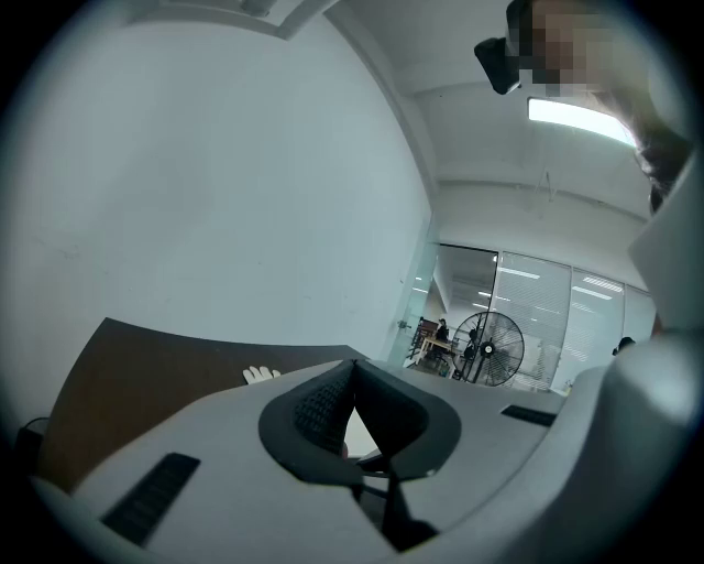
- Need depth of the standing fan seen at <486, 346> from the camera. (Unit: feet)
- The standing fan seen at <486, 346> sits about 5.1 feet away.
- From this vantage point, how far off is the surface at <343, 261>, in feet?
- About 3.2 feet.
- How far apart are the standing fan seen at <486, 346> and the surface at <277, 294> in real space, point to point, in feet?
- About 7.2 feet, straight-line.
